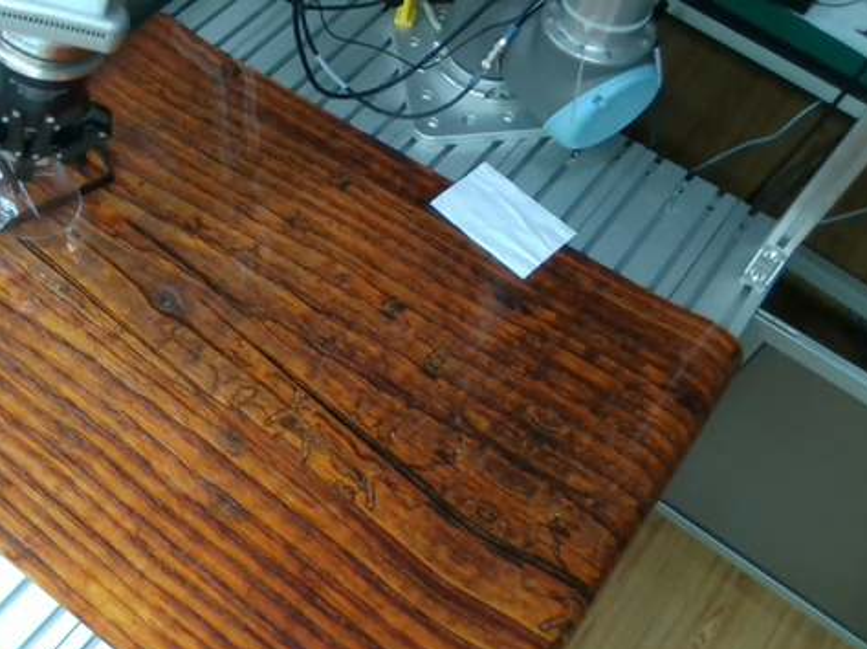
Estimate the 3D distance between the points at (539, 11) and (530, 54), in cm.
4.5
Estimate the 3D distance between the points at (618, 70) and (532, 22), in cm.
11.3
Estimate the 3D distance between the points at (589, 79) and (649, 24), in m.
0.07
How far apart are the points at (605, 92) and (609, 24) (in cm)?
6.8
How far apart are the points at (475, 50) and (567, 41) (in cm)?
15.8
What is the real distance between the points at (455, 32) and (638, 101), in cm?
22.7
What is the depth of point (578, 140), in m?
0.89
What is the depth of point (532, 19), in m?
0.88
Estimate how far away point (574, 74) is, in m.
0.84
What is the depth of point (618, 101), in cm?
85.1
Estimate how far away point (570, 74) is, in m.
0.84
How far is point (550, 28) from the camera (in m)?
0.83
